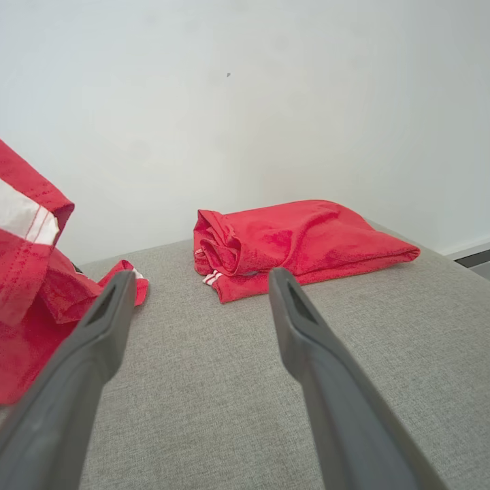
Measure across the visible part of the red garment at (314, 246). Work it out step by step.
Physical size ≈ 21.0 cm
Edges: (195, 258), (399, 239)
Size in pixels = √((399 − 195)² + (258 − 239)²) = 205 px
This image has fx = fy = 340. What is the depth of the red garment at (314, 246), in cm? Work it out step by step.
Depth = focal length × physical size ÷ size in pixels = 340 × 21.0 ÷ 205 = 34.8 cm
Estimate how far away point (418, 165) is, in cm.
67.4
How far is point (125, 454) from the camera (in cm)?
20.0
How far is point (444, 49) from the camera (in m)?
0.593
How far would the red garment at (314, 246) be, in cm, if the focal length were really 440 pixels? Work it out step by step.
Depth = focal length × physical size ÷ size in pixels = 440 × 21.0 ÷ 205 = 45.1 cm
